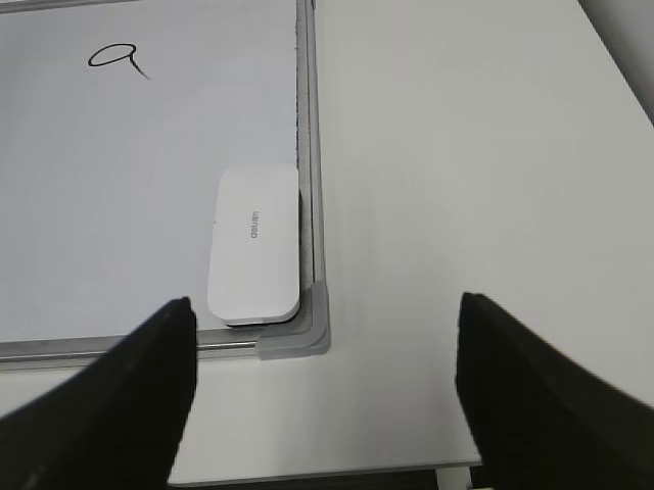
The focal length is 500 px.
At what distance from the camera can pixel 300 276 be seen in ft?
1.155

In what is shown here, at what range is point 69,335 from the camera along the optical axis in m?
0.349

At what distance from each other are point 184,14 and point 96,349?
38.8 cm

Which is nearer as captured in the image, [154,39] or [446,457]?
[446,457]

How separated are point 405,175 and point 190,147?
7.49 inches

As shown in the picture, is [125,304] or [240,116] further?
[240,116]

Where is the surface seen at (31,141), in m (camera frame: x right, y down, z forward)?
(-0.273, -0.078, 0.463)

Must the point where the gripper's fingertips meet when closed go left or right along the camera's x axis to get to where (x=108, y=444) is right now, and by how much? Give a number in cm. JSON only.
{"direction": "left", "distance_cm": 3.2}

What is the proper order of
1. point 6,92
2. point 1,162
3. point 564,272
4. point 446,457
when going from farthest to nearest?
point 6,92 → point 1,162 → point 564,272 → point 446,457

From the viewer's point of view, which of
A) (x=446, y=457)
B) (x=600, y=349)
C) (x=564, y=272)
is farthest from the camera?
(x=564, y=272)

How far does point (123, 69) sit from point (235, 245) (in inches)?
10.88

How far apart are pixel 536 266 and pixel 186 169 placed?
0.291 metres

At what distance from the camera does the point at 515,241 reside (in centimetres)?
37.5

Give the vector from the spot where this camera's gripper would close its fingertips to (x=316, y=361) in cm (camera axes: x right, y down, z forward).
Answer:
(-0.8, 6.5, 21.2)

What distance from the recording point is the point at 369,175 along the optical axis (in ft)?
1.379

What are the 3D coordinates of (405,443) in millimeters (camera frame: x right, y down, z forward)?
(45, 130, 302)

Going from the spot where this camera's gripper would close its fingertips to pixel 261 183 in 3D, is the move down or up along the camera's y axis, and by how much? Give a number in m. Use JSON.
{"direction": "up", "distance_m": 0.059}

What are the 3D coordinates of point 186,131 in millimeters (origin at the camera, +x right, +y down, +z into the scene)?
(-130, -87, 457)

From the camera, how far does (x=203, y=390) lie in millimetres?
328

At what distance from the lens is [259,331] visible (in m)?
0.335

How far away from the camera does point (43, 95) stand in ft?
1.634

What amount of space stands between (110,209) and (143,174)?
0.042m

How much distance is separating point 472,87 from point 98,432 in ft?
1.513

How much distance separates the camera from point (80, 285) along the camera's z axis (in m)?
0.372

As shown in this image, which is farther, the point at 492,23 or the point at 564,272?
the point at 492,23

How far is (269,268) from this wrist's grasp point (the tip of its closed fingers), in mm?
218

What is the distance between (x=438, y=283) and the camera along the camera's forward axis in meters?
0.360
